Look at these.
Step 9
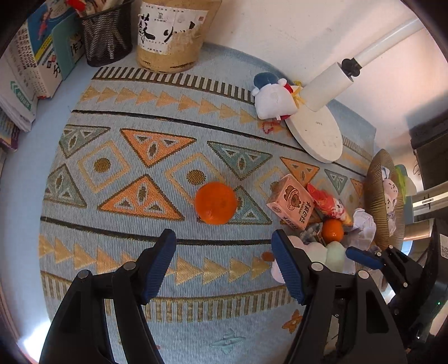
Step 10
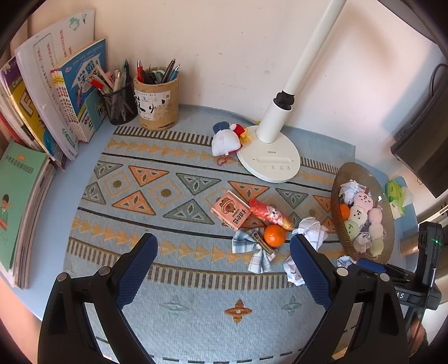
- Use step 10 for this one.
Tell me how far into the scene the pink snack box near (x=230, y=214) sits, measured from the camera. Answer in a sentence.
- In camera coordinates, the pink snack box near (x=230, y=214) has a depth of 0.278 meters.
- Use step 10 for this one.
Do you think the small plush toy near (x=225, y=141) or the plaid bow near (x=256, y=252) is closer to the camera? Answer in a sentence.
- Weighing the small plush toy near (x=225, y=141) against the plaid bow near (x=256, y=252) for camera distance, the nearer is the plaid bow.
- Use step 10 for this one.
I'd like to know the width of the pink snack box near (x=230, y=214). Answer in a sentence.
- The true width of the pink snack box near (x=230, y=214) is 0.056 meters.
